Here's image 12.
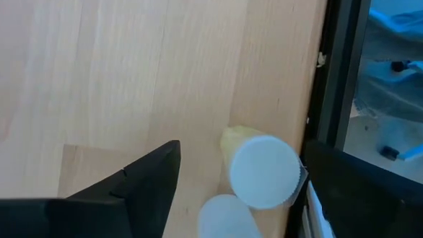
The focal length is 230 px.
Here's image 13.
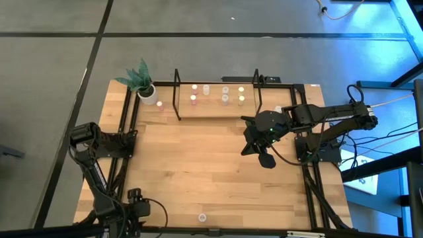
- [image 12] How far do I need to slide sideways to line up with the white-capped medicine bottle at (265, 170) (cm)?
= right by 0.6
